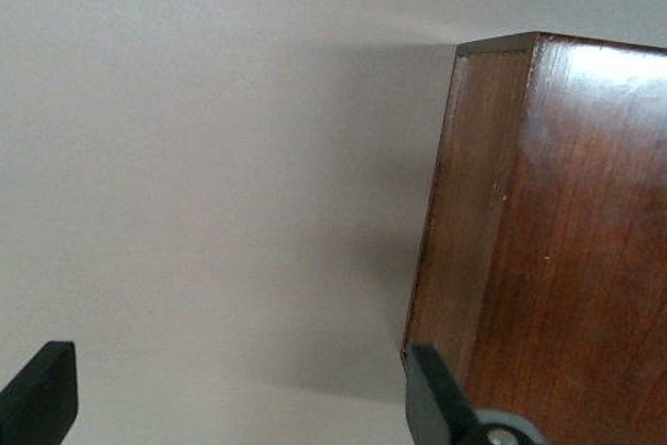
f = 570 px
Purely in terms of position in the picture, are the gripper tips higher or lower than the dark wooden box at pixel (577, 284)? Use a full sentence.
The gripper tips are lower in the picture.
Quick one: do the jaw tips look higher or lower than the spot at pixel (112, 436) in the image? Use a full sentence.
In the image, the jaw tips appear higher than the spot at pixel (112, 436).
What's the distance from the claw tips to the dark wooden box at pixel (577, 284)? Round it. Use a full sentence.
The Euclidean distance from the gripper fingertips to the dark wooden box is 32 centimetres.
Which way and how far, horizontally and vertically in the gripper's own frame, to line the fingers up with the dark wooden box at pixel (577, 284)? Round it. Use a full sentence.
The in-plane displacement from the gripper axis to the dark wooden box at pixel (577, 284) amounts to 22 centimetres to the right and 4 centimetres down.
